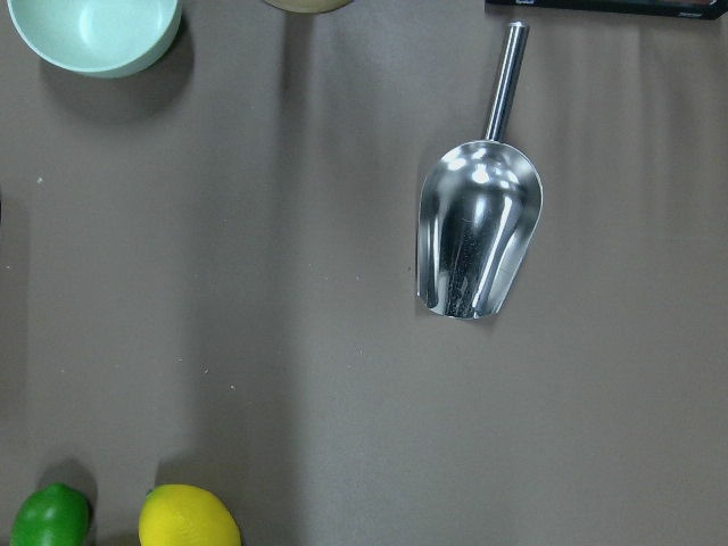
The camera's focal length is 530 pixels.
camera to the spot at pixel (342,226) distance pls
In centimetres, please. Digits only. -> 45.8
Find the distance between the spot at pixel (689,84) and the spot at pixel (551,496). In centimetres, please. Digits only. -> 38.1
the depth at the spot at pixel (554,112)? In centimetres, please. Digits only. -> 46.3
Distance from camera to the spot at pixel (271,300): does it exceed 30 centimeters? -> Yep
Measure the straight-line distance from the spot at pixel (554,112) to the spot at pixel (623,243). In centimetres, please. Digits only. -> 13.1
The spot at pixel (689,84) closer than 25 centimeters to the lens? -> Nope
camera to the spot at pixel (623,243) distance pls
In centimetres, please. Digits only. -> 45.9
